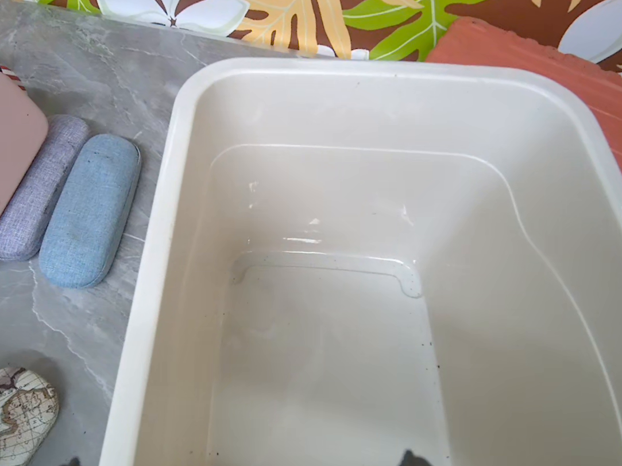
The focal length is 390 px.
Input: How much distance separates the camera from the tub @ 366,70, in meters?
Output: It's roughly 0.234 meters from the lens.
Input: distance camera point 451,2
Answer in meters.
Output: 0.501 meters from the camera.
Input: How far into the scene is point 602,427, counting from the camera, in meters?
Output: 0.208 meters or so.
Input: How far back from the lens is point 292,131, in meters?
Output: That's 0.256 meters.
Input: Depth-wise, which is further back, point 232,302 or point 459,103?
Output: point 232,302
